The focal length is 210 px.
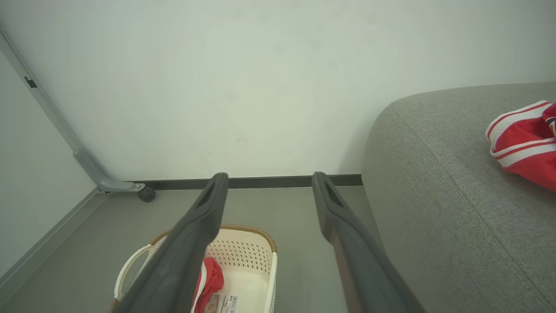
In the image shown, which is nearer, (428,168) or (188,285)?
(188,285)

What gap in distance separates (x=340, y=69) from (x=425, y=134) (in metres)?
0.264

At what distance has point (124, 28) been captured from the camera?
1.665 ft

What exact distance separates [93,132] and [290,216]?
0.742 metres

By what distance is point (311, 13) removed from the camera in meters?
0.439

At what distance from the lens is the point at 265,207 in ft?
2.284

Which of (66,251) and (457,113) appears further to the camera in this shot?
(66,251)

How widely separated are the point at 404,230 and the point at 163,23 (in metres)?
0.666

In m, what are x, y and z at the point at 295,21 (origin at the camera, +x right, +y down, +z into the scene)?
(0.036, -0.329, 0.452)

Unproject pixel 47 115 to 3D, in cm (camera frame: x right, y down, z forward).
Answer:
(-75.2, -19.2, 65.4)

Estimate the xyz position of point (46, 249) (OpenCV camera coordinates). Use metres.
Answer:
(-0.758, 0.244, 0.653)

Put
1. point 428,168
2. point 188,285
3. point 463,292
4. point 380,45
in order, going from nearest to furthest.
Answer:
1. point 188,285
2. point 463,292
3. point 428,168
4. point 380,45

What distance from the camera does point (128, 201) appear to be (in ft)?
2.737

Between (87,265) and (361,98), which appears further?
(87,265)

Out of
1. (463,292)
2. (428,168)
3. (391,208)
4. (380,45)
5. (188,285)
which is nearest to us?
(188,285)

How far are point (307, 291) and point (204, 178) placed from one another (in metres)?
0.520

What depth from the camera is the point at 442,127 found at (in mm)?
320

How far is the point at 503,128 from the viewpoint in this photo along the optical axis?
0.212m

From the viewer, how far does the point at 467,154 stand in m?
0.263

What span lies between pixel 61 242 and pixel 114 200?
0.215 m

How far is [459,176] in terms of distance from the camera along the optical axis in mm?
251

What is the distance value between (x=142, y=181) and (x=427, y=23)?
1.011 metres

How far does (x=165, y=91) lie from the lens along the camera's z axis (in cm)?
59.9
